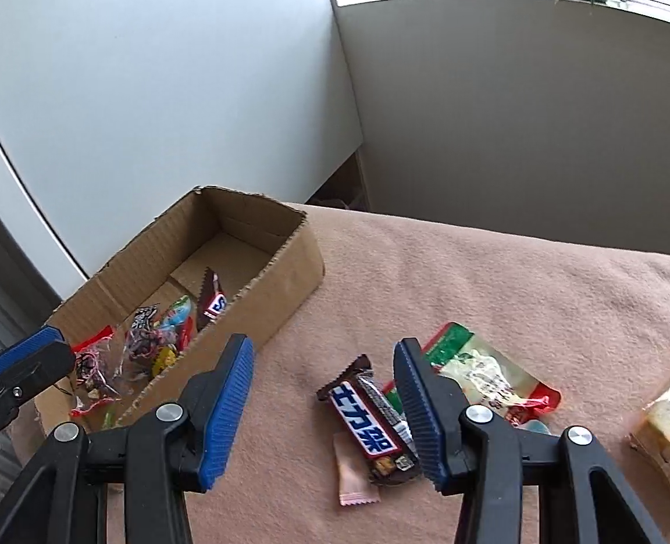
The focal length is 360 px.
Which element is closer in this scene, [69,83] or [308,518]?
[308,518]

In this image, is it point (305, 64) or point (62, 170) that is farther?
point (305, 64)

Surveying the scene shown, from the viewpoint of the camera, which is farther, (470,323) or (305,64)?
(305,64)

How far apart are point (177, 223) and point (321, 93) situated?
1.365 ft

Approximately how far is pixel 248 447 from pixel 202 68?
0.44 metres

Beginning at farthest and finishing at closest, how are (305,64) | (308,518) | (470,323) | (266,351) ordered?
(305,64), (266,351), (470,323), (308,518)

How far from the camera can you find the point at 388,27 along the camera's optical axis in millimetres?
553

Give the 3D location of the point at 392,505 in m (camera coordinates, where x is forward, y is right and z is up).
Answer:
(0.171, 0.034, -0.133)

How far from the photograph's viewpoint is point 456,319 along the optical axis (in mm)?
246

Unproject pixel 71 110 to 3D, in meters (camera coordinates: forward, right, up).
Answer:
(0.267, -0.272, 0.164)

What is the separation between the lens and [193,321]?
0.967ft

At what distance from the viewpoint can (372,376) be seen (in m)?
0.23

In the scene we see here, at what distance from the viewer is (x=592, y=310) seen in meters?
0.21

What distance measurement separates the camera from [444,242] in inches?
11.91

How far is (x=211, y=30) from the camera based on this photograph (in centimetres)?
38.2

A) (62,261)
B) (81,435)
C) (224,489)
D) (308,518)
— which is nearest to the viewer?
(81,435)

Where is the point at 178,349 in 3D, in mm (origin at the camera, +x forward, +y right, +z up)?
(257, -121, -62)

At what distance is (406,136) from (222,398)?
0.72 m

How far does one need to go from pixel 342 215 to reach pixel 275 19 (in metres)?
0.38

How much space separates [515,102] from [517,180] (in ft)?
0.54

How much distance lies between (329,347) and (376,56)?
1.971ft

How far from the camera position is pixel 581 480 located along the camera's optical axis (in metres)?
0.05

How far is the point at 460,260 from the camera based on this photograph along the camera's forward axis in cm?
28.4
